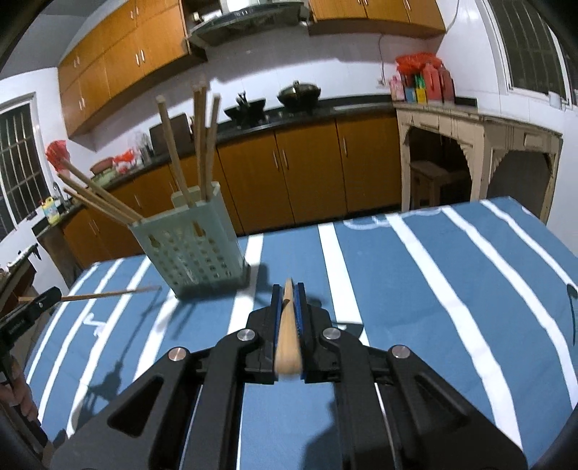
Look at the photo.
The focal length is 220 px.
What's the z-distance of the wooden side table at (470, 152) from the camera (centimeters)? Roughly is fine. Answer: 57 centimeters
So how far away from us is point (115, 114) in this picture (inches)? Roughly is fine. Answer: 61 inches
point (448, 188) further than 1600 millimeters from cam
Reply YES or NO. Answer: NO
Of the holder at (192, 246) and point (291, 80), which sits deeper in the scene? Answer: point (291, 80)
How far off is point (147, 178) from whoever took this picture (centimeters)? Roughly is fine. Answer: 138 centimeters
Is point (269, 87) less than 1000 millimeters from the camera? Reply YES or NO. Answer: NO
